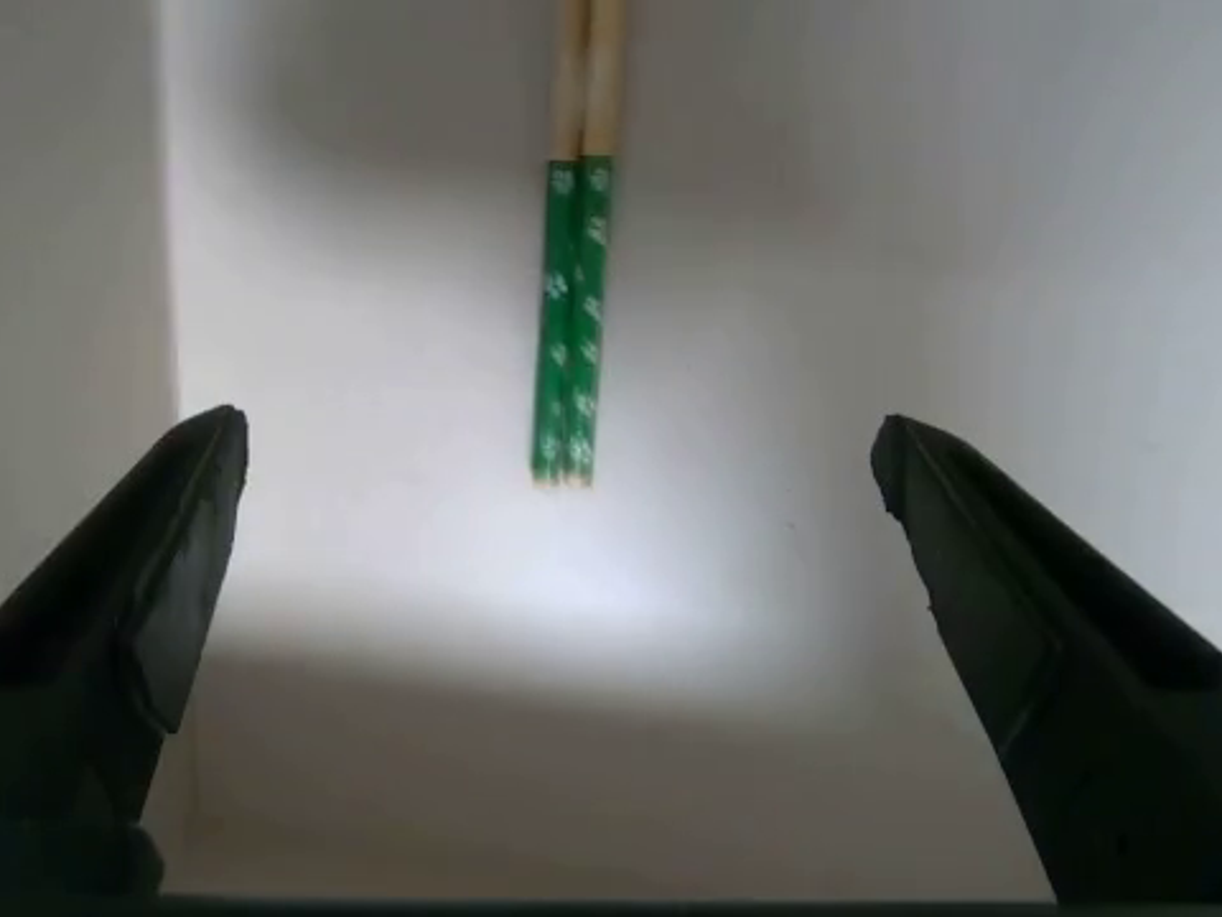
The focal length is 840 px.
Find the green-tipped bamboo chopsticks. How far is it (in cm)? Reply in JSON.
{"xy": [576, 255], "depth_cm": 20.3}
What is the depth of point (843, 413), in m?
0.20
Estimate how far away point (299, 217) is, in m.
0.21
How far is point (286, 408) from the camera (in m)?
0.22
